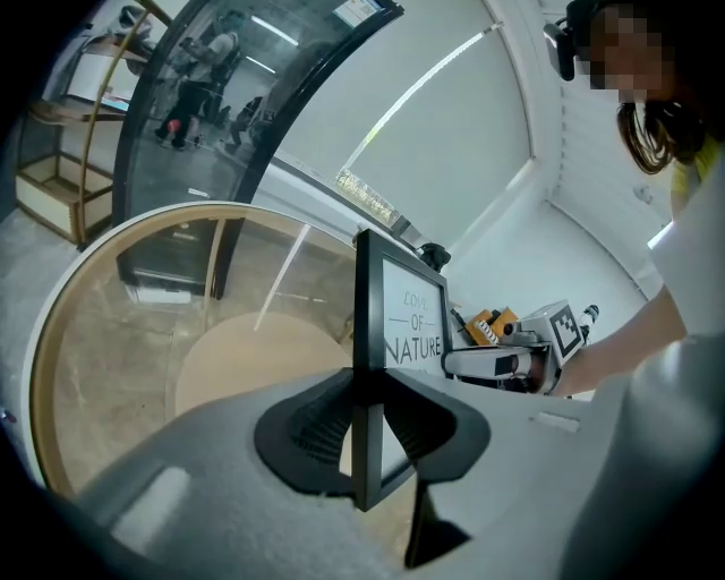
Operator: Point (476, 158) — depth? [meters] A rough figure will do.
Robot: 1.2
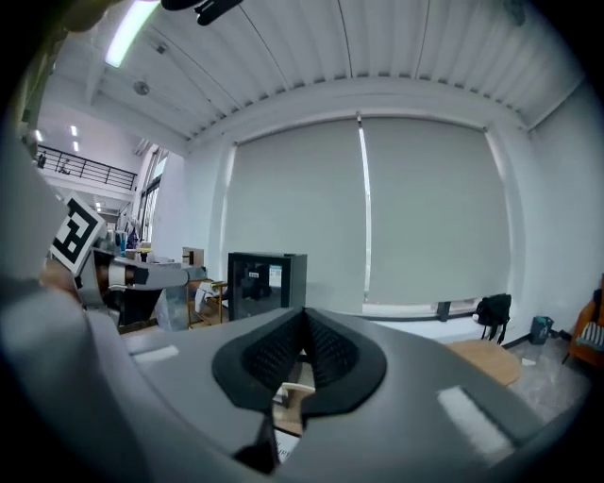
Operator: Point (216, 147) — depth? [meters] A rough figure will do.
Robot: 1.7
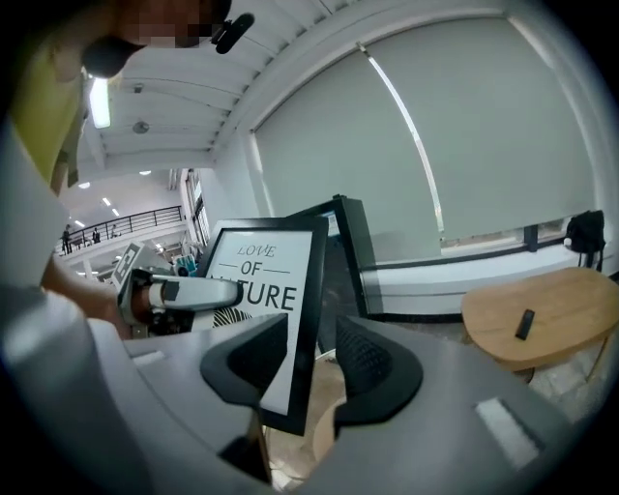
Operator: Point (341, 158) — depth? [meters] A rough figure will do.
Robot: 1.2
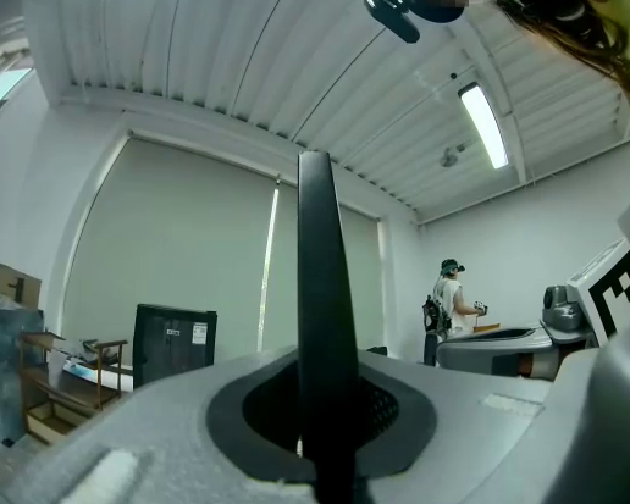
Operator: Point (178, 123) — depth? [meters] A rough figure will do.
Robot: 1.4
